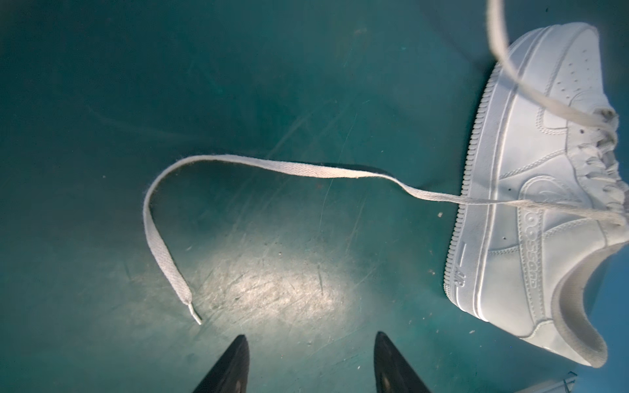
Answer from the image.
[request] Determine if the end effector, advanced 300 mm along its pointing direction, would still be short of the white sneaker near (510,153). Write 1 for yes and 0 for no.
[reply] 0
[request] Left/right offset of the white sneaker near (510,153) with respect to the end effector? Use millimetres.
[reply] right by 184
